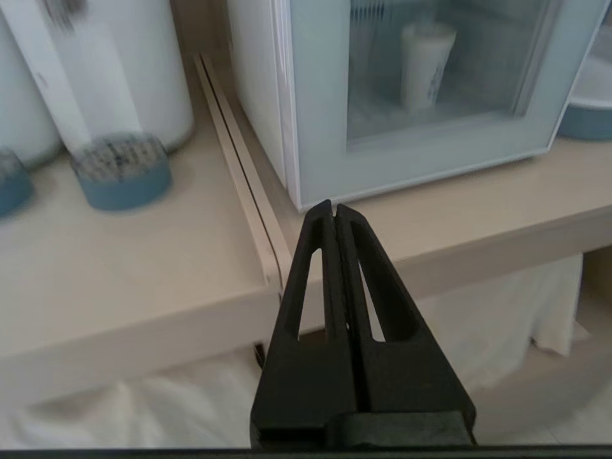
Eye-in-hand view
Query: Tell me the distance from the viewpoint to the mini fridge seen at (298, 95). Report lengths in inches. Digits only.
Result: 16.4
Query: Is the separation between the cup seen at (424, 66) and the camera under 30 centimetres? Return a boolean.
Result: false
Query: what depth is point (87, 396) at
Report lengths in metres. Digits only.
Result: 0.640
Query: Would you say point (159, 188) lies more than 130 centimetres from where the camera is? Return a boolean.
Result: false
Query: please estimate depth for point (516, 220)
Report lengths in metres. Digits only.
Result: 0.508
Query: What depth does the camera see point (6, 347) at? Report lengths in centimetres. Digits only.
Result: 38.5
